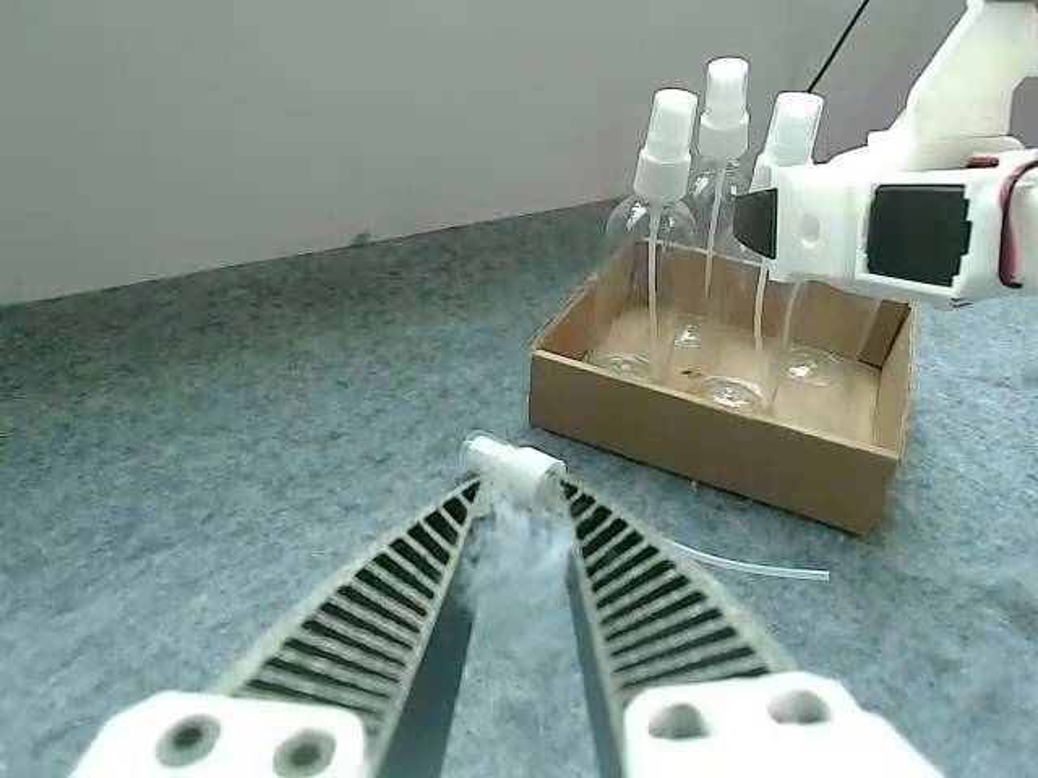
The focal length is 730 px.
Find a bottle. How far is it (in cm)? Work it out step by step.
Position in the image: (651, 230)
Edges: (607, 223), (695, 243)
Size in pixels = √((695 − 607)² + (243 − 223)²) = 90 px
Real size ≈ 4.2 cm
Distance = focal length × real size ÷ size in pixels = 730 × 4.2 ÷ 90 = 34.1 cm
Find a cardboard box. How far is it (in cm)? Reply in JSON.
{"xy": [784, 457], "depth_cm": 29.2}
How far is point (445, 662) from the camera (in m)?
0.103
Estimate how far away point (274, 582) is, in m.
0.257
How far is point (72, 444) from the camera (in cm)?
31.0
